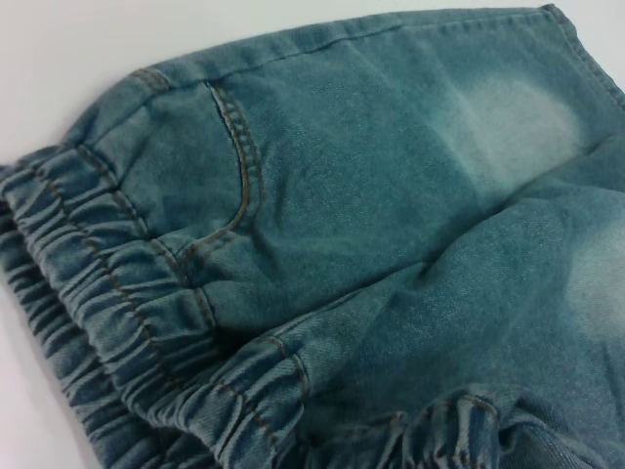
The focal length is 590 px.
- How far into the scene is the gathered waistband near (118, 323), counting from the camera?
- Around 21 cm.
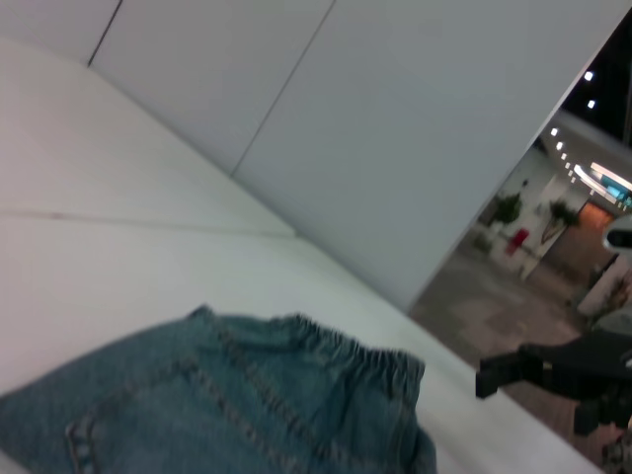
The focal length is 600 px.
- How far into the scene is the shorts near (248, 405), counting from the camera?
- Around 41 cm.
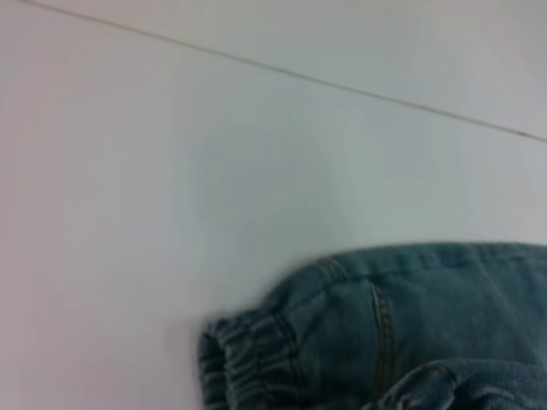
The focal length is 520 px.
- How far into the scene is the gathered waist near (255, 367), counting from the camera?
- Around 25 cm.
